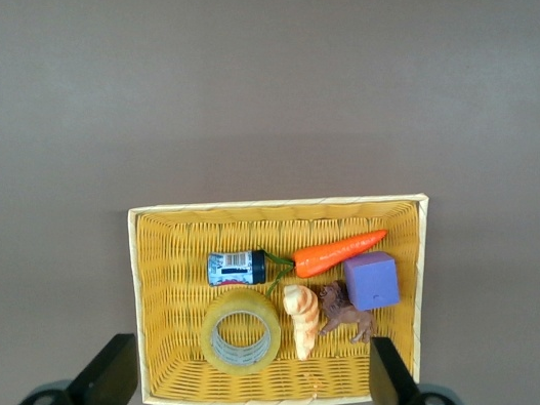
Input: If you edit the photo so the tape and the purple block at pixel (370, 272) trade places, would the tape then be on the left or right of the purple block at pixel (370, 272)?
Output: right
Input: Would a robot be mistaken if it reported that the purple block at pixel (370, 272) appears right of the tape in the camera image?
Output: no
